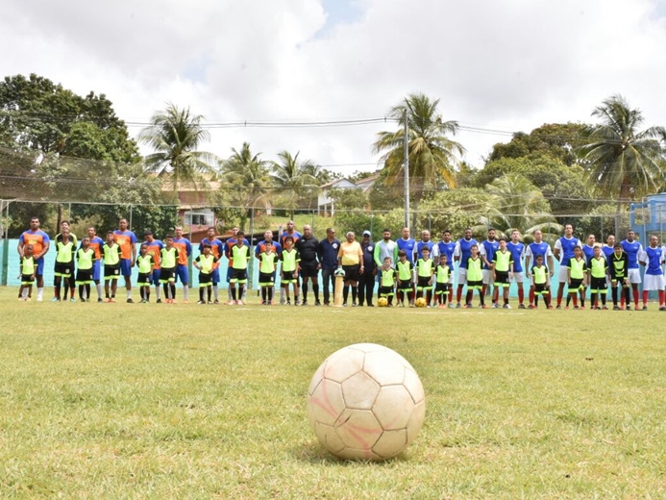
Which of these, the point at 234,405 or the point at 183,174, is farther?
the point at 183,174

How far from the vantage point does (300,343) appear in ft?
26.4

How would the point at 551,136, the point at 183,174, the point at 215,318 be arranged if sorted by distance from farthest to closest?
the point at 551,136 > the point at 183,174 > the point at 215,318

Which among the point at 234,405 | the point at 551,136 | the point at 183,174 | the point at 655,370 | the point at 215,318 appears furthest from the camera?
the point at 551,136

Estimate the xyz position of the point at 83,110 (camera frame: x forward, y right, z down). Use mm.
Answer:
(49708, -17541, -9827)

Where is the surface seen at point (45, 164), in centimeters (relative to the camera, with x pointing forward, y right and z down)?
(2965, -1201, -356)

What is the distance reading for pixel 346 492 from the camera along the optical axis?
2867mm

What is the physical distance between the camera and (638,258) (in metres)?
18.9

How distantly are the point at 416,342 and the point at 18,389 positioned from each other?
182 inches

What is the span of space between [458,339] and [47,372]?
4905mm

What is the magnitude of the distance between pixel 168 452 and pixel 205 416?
762mm

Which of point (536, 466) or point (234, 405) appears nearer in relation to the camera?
point (536, 466)

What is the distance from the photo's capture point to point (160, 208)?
1181 inches

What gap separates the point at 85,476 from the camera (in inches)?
123

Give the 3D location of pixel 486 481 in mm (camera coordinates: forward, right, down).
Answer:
(3024, 672, 1010)

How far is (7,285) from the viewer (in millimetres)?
29579

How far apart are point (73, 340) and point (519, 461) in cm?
609

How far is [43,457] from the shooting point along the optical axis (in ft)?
11.2

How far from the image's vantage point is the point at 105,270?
1815 centimetres

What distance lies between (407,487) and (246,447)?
3.25 feet

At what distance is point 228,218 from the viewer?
3155 cm

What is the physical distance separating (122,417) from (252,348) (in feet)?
10.9

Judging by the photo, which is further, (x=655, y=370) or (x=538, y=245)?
(x=538, y=245)
